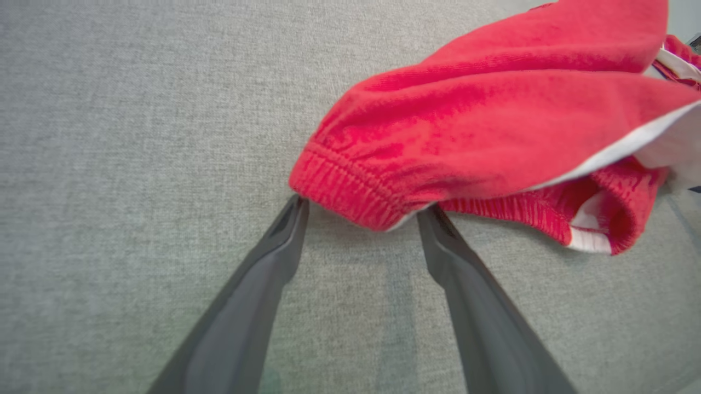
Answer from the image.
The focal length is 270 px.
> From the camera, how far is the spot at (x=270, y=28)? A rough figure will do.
15 cm
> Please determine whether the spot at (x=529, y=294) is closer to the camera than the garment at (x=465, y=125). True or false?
false
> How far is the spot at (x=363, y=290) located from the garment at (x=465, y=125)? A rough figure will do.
7 cm
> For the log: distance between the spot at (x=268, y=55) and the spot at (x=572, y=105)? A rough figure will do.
14 cm
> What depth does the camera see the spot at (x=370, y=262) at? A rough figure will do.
11 cm
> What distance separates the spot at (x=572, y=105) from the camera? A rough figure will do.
8 cm
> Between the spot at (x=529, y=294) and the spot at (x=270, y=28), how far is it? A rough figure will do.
20 cm
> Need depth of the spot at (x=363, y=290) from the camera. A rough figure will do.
10 cm
